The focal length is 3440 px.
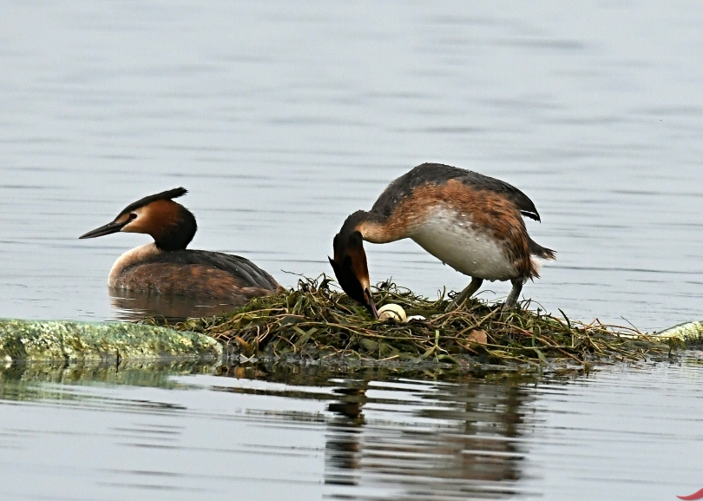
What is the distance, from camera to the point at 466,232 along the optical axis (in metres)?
21.2

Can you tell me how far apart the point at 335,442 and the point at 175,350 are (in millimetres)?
3872

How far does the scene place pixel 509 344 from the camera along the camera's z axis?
19953 millimetres

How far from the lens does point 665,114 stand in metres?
57.6

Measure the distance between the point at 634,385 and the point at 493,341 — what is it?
1.21m

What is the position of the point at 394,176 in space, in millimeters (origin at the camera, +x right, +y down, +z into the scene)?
(504, -866, 40369)

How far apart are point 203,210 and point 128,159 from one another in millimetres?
7082

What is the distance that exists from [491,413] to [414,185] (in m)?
4.26

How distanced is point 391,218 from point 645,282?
822 centimetres

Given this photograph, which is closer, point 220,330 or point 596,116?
point 220,330

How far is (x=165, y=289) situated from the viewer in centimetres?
2815

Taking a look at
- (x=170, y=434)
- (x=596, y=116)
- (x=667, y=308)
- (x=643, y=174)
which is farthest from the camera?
(x=596, y=116)

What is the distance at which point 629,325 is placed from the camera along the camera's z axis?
79.3ft

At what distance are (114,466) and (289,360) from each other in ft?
16.5

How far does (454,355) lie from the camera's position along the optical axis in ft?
64.2

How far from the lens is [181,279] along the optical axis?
28.2 meters

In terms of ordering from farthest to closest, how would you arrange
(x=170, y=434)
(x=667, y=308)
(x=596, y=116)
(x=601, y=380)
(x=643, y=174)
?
(x=596, y=116), (x=643, y=174), (x=667, y=308), (x=601, y=380), (x=170, y=434)

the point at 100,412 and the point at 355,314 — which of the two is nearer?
the point at 100,412

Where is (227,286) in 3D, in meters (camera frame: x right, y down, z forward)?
(-0.99, 0.29, 27.47)

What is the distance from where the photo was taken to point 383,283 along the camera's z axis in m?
21.8

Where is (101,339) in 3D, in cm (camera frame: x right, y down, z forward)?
(-138, 49, 1902)

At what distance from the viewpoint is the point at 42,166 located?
4113cm
